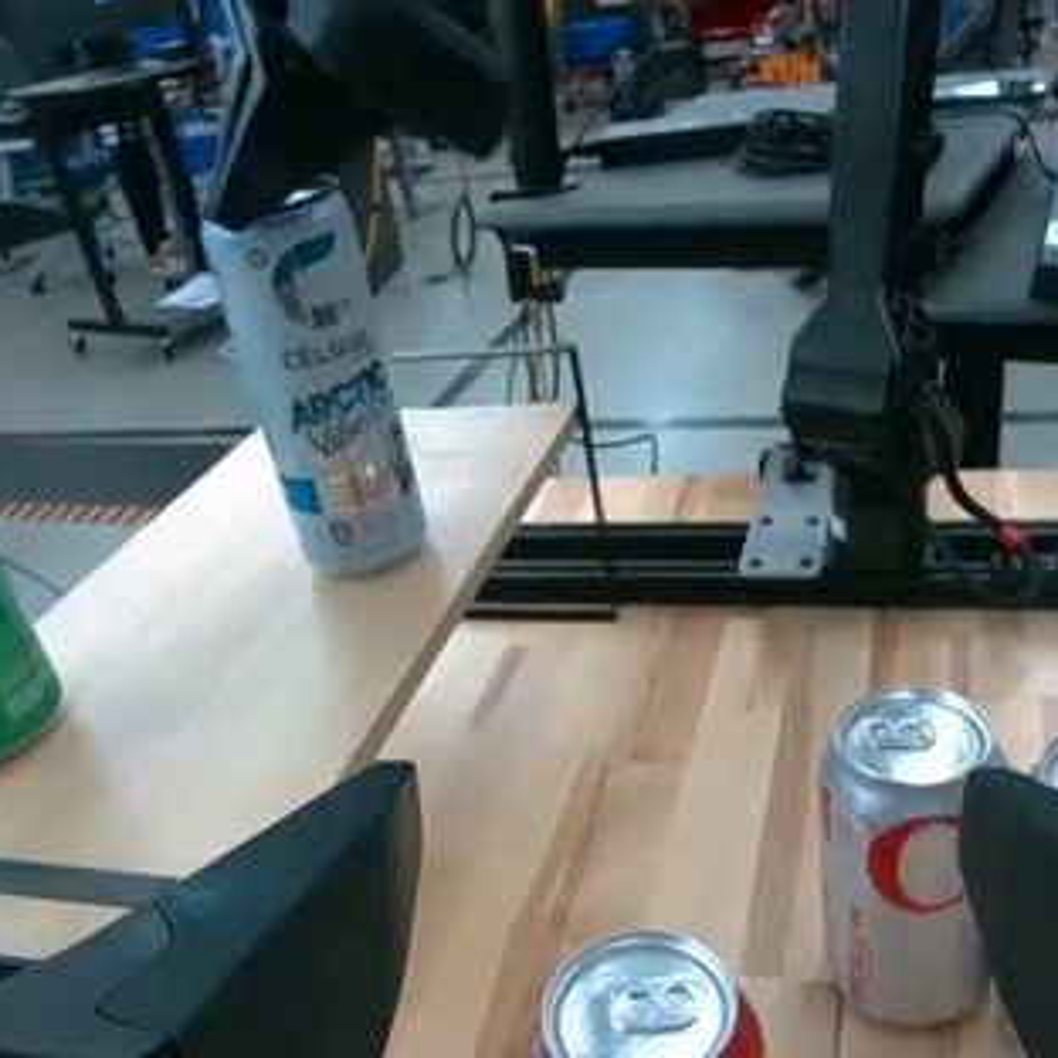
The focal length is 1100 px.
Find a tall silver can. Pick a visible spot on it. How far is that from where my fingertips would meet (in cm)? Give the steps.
Where the fingertips would meet: pixel (695, 812), depth ≈ 11.0 cm
Tall silver can: pixel (286, 266), depth ≈ 40.2 cm
Ahead = object depth − fingertip depth = 40.2 − 11.0 = 29.2 cm
Right of the fingertips ≈ -12.3 cm
Down from the fingertips ≈ -14.9 cm
Straight-line distance = √(ahead² + right² + down²) = √(29.2² + (-12.3)² + (-14.9)²) = 35.0 cm
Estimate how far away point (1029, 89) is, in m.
1.21
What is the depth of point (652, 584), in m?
0.70
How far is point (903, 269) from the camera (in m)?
0.58
